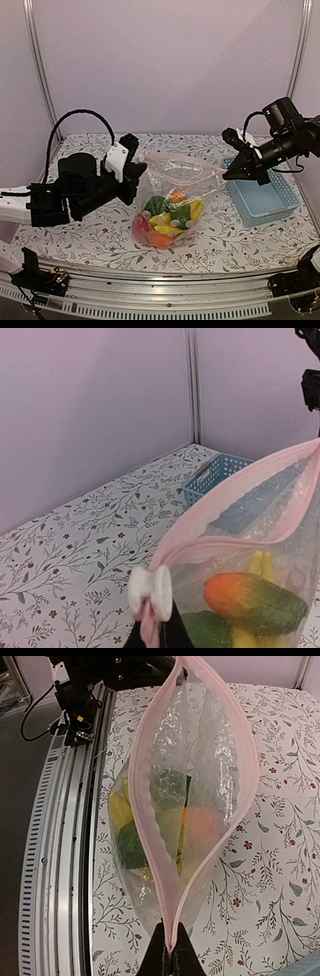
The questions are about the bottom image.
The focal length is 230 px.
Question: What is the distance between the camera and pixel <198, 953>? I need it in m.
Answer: Estimated at 0.306 m.

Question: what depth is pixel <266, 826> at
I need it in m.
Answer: Roughly 0.398 m from the viewpoint.

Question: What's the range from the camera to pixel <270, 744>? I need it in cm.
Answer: It's about 50.0 cm away.

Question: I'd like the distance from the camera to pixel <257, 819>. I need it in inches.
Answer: About 16.1 in.

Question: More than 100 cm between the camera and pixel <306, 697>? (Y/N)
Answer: N

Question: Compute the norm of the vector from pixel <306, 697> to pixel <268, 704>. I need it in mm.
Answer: 203 mm or so.

